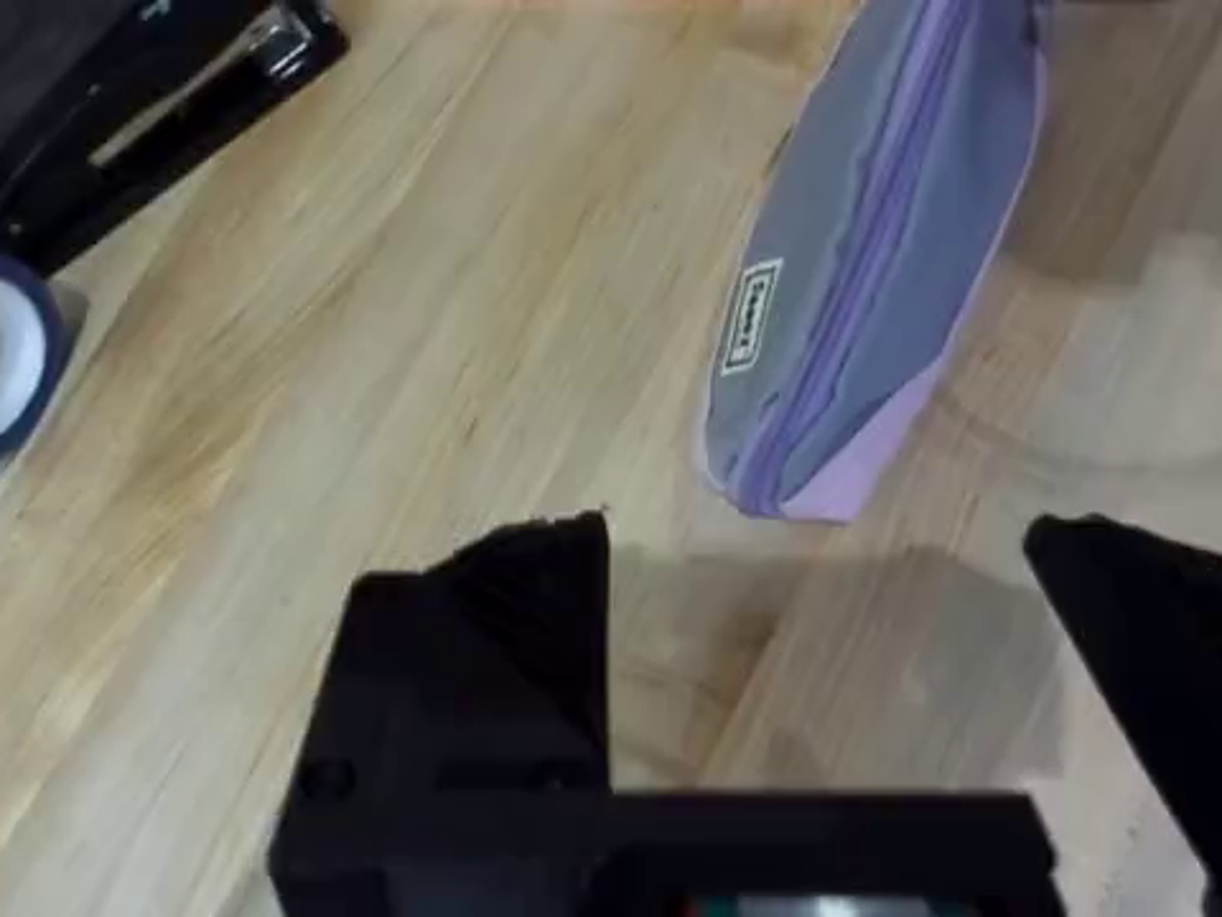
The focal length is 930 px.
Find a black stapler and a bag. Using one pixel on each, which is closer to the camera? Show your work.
Black stapler: at (199, 62), depth ≈ 39.0 cm
Bag: at (907, 154), depth ≈ 27.8 cm
Depths: 27.8 < 39.0
Closer to the camera: bag
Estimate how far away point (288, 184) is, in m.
0.419
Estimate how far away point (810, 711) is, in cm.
34.4
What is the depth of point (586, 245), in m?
0.394
